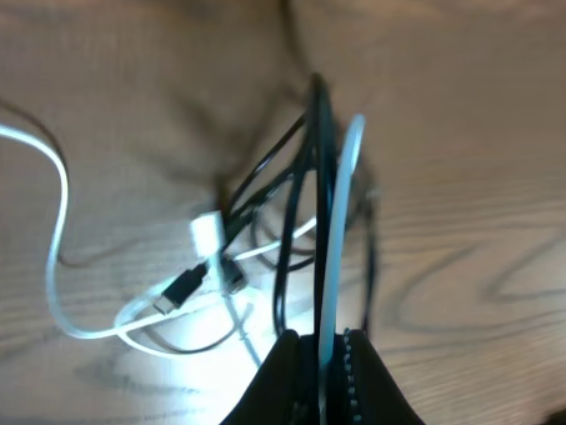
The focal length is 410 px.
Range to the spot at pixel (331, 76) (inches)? Somewhere near 10.6 inches.
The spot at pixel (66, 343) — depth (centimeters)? Depth: 27.1 centimeters.
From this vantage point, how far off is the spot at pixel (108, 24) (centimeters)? 24.0 centimeters from the camera.
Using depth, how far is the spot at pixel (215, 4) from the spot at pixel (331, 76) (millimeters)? 84 millimeters or so.
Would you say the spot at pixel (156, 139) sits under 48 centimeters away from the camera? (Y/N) Y.
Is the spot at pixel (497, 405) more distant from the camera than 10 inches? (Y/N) Y.
